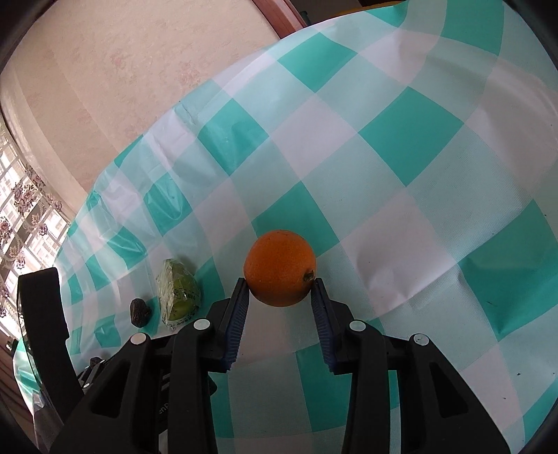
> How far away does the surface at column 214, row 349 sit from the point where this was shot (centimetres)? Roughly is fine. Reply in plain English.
Seen from the camera, the surface at column 214, row 349 lies at a depth of 7 cm.
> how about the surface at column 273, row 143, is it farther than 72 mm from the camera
Yes.
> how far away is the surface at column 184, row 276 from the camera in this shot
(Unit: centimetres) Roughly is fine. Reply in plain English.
Along the camera's viewing axis, the surface at column 184, row 276 is 18 cm out.
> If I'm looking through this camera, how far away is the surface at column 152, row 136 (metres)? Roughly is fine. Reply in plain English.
The range from the camera to the surface at column 152, row 136 is 0.19 m.
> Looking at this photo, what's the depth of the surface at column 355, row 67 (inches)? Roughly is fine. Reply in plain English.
The surface at column 355, row 67 has a depth from the camera of 5 in.
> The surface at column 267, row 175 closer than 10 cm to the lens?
No.
